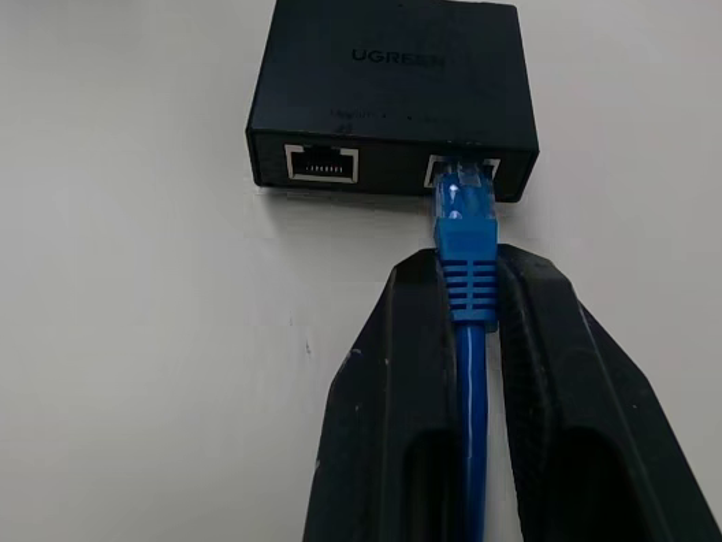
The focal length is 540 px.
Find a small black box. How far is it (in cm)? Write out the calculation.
Location: (383, 85)
Edge pixels: (257, 83), (531, 103)
Size in pixels = √((531 - 257)² + (103 - 83)²) = 275 px
Real size ≈ 5.5 cm
Depth = focal length × real size / size in pixels = 540 × 5.5 / 275 = 10.8 cm
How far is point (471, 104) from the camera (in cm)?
10.8
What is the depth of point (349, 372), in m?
0.066
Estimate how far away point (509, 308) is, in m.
0.079
